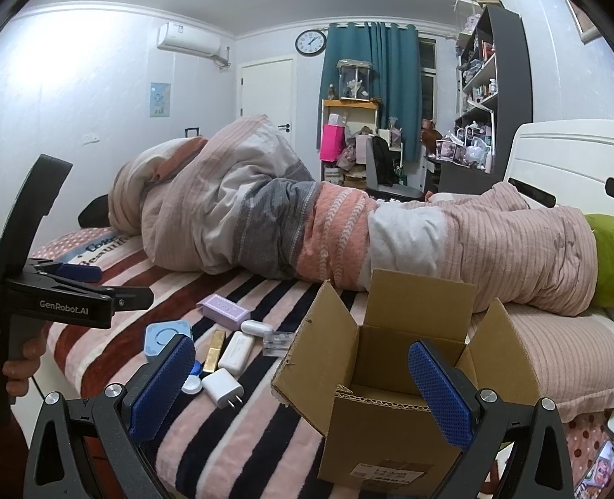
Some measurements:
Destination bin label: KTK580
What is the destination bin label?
KTK580
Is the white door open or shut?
The white door is shut.
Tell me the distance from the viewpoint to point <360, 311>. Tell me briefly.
The camera sees point <360, 311> at a depth of 19.3in.
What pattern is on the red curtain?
The curtain is teal, not red.
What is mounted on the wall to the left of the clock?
A white air conditioner is mounted on the wall to the left of the clock.
